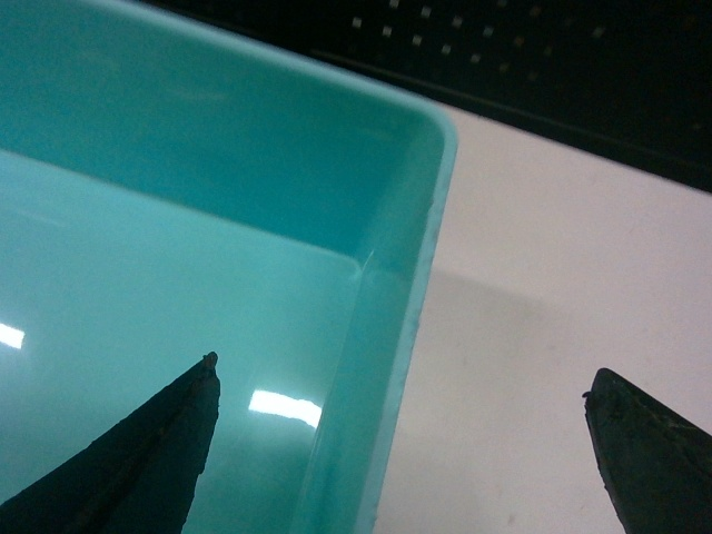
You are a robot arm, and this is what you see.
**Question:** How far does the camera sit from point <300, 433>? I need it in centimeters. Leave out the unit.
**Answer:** 17.8

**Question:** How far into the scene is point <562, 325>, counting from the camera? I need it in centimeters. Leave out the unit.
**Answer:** 21.4

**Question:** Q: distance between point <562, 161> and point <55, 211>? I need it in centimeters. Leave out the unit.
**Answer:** 26.0

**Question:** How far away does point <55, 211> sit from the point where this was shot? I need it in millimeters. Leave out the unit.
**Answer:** 195

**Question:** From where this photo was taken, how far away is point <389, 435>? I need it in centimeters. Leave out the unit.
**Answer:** 8.9

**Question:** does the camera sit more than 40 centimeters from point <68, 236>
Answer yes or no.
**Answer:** no

